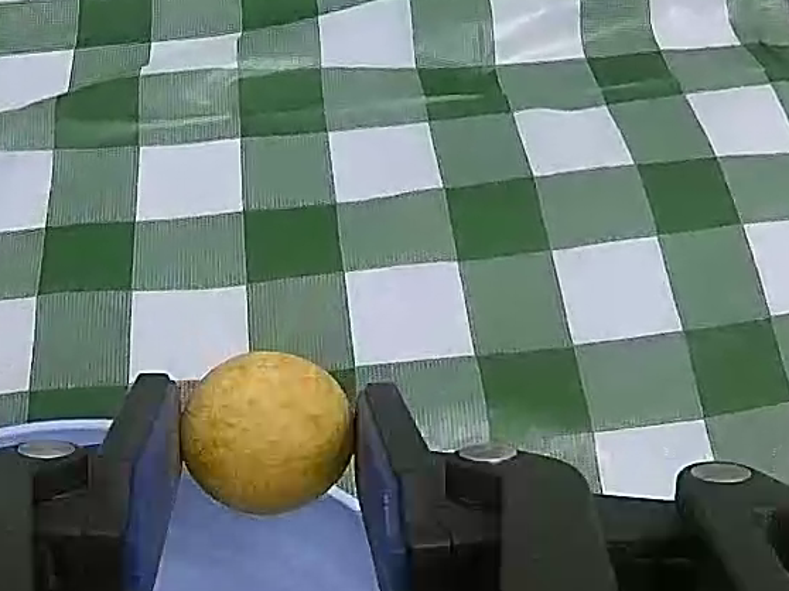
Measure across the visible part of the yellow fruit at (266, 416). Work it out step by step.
Real span ≈ 2.1 cm
Endpoints: (266, 352), (266, 513)
Apparent span = 513 − 352 = 161 px
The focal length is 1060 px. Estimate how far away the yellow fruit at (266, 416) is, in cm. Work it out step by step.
Depth = focal length × real span / apparent span = 1060 × 2.1 / 161 = 13.8 cm
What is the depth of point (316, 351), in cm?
28.7
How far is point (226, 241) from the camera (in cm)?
31.6
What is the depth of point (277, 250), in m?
0.31
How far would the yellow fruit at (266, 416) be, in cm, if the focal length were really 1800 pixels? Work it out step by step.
Depth = focal length × real span / apparent span = 1800 × 2.1 / 161 = 23.5 cm
